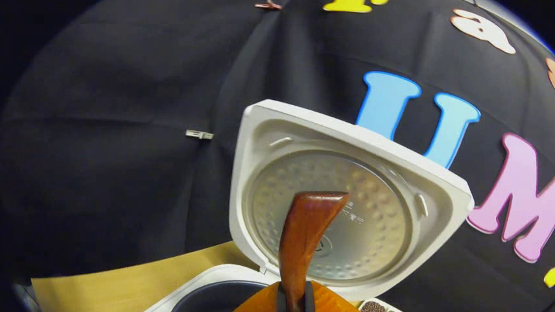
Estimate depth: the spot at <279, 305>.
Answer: Depth: 0.082 m.
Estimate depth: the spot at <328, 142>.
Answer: Depth: 0.169 m.
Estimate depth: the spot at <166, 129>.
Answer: Depth: 0.735 m.
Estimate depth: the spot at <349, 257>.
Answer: Depth: 0.189 m.
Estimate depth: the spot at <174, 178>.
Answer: Depth: 0.762 m.
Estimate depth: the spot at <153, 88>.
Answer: Depth: 0.674 m.
